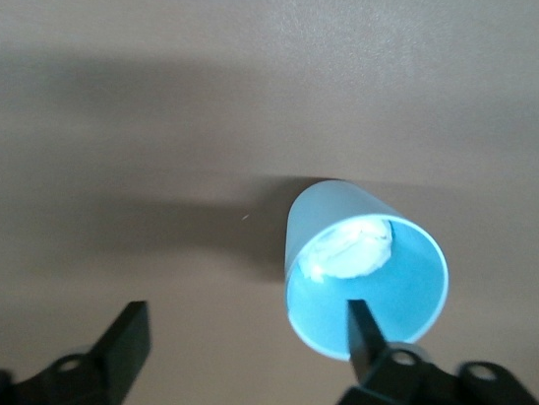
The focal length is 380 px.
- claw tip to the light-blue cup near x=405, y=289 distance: 9 cm
